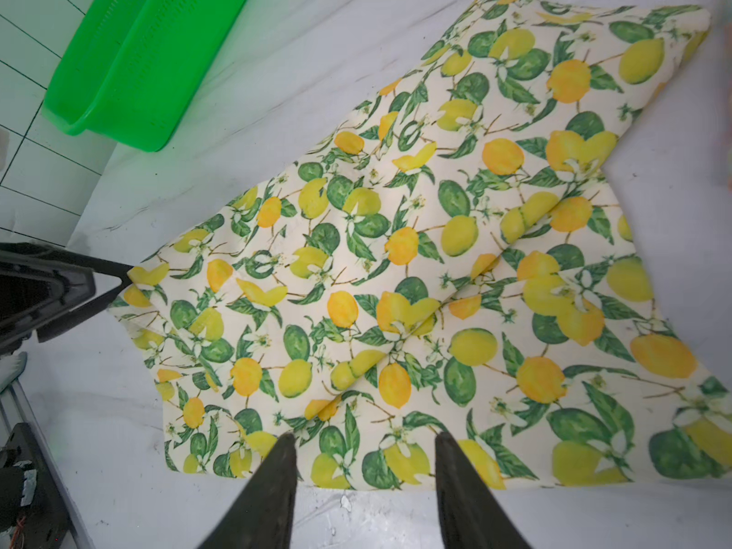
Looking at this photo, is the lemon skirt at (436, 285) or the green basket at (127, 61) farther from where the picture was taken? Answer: green basket
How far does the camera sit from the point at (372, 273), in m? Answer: 0.21
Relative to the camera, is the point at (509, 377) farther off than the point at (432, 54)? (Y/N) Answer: N.
